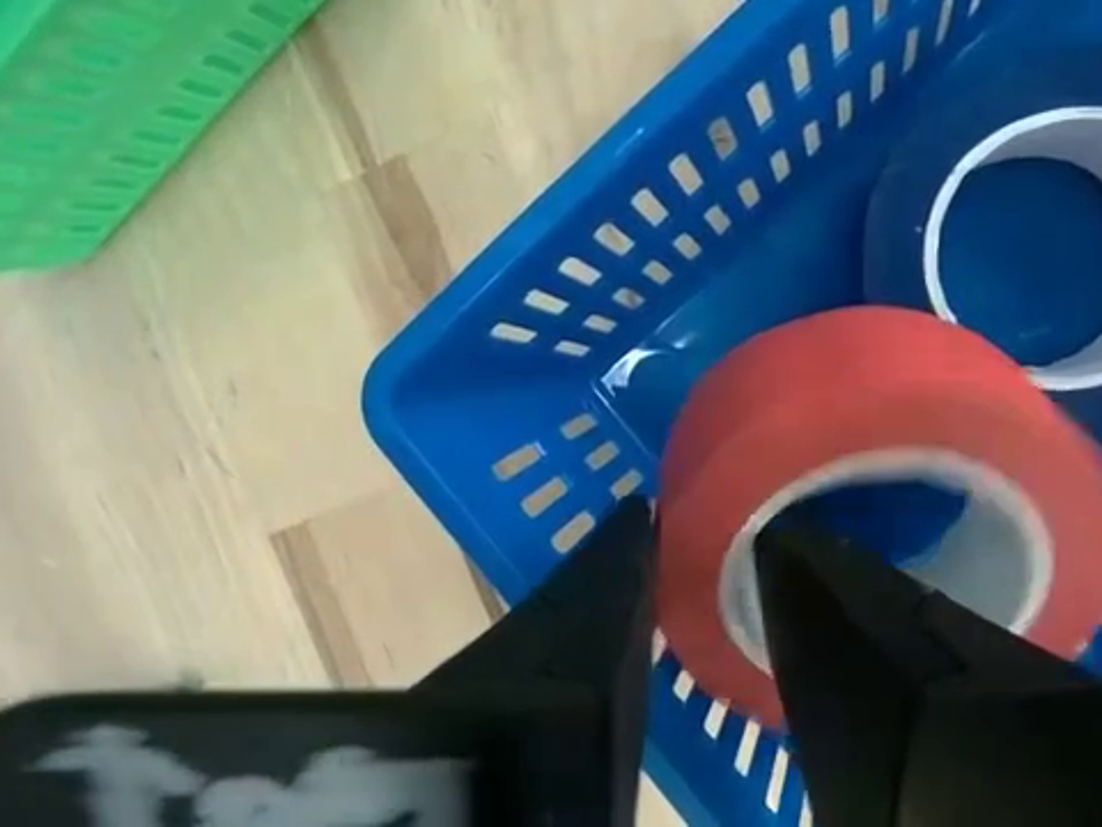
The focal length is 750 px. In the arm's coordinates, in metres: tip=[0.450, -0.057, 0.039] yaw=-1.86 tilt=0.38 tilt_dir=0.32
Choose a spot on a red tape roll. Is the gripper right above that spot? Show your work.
Red tape roll: at (864, 393)
Where the gripper would land: (722, 539)
Offset right in the picture: about 0.019 m
Offset up in the picture: about 0.021 m
Picture right, in the arm's axes = (cos(yaw), sin(yaw)) = (cos(-1.86), sin(-1.86)) = (-0.285, -0.958)
Picture up, in the arm's axes = (-sin(yaw), cos(yaw)) = (0.958, -0.285)
Move = offset right * picture right + offset up * picture up = 0.019 * (-0.285, -0.958) + 0.021 * (0.958, -0.285) = (0.015, -0.024) m
Goal = tip + move = (0.450, -0.057) + (0.015, -0.024) = (0.465, -0.081) m
Length of the move = sqrt(0.015^2 + (-0.024)^2) = 0.028 m
Lined up (within 0.02 m)? 0.028 >= 0.02, so no
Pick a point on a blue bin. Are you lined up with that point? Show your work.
Blue bin: at (643, 297)
Where the gripper would land: (722, 539)
Offset right in the picture: about -0.018 m
Offset up in the picture: about 0.037 m
Picture right, in the arm's axes = (cos(yaw), sin(yaw)) = (cos(-1.86), sin(-1.86)) = (-0.285, -0.958)
Picture up, in the arm's axes = (-sin(yaw), cos(yaw)) = (0.958, -0.285)
Move = offset right * picture right + offset up * picture up = -0.018 * (-0.285, -0.958) + 0.037 * (0.958, -0.285) = (0.041, 0.007) m
Goal = tip + move = (0.450, -0.057) + (0.041, 0.007) = (0.491, -0.050) m
Length of the move = sqrt(0.041^2 + 0.007^2) = 0.042 m
Lined up (within 0.02 m)? 0.042 >= 0.02, so no
